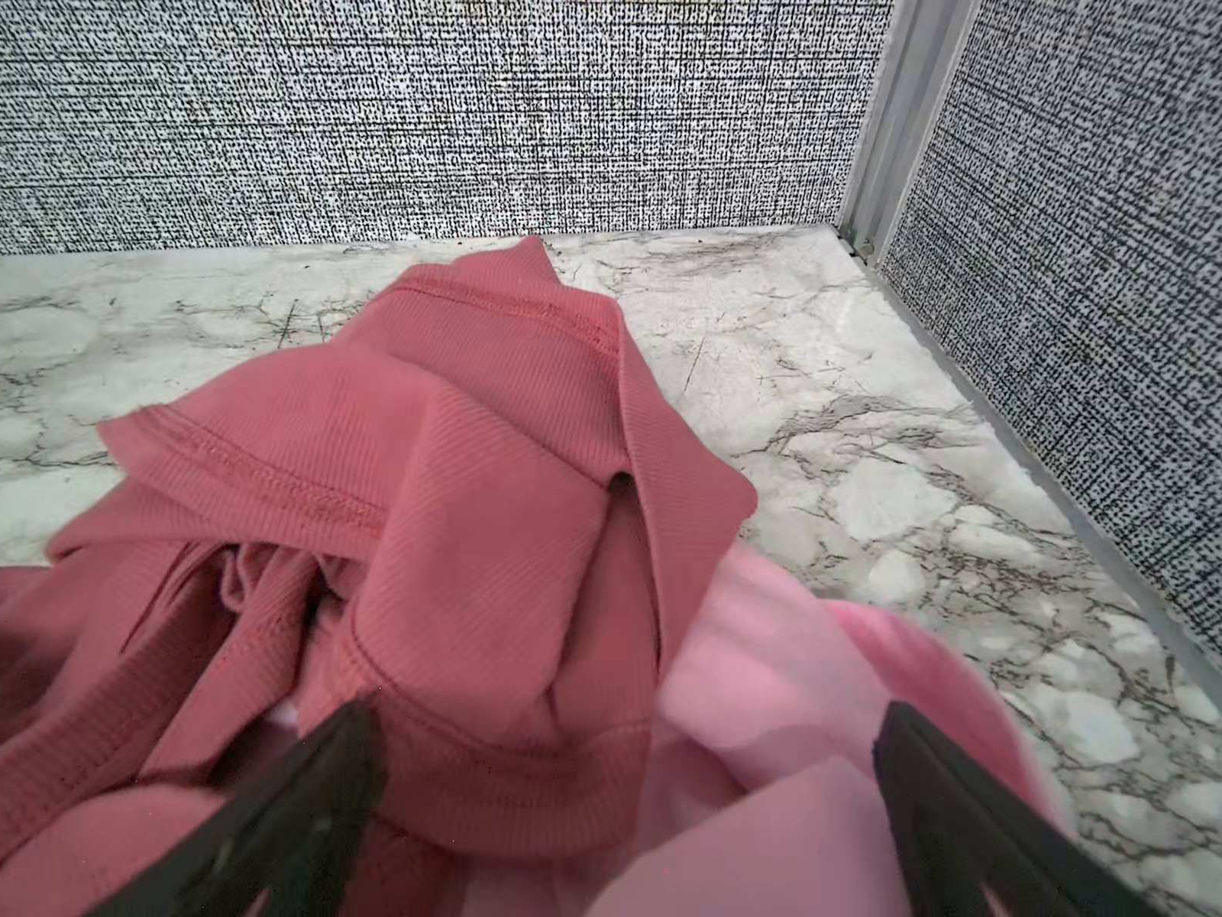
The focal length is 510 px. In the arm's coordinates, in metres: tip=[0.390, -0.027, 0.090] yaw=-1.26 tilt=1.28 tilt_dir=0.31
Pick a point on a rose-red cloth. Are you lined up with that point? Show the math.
Rose-red cloth: pixel (429, 517)
Spot straight below the gripper: (624, 761)
Offset right in the image: about -0.039 m
Offset up in the image: about 0.032 m
Image right, in the arm's axes = (cos(yaw), sin(yaw)) = (cos(-1.26), sin(-1.26)) = (0.306, -0.952)
Image up, in the arm's axes = (-sin(yaw), cos(yaw)) = (0.952, 0.306)
Move = offset right * image right + offset up * image up = -0.039 * (0.306, -0.952) + 0.032 * (0.952, 0.306) = (0.019, 0.047) m
New position = tip + move = (0.390, -0.027) + (0.019, 0.047) = (0.409, 0.020) m
Distance to move = sqrt(0.019^2 + 0.047^2) = 0.051 m
Lined up (within 0.02 m)? 0.051 >= 0.02, so no
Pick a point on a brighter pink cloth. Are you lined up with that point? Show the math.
Brighter pink cloth: pixel (750, 714)
Spot straight below the gripper: (624, 761)
Offset right in the image: about 0.030 m
Offset up in the image: about 0.010 m
Image right, in the arm's axes = (cos(yaw), sin(yaw)) = (cos(-1.26), sin(-1.26)) = (0.306, -0.952)
Image up, in the arm's axes = (-sin(yaw), cos(yaw)) = (0.952, 0.306)
Move = offset right * image right + offset up * image up = 0.030 * (0.306, -0.952) + 0.010 * (0.952, 0.306) = (0.019, -0.025) m
New position = tip + move = (0.390, -0.027) + (0.019, -0.025) = (0.409, -0.052) m
Distance to move = sqrt(0.019^2 + (-0.025)^2) = 0.031 m
Lined up (within 0.02 m)? 0.031 >= 0.02, so no
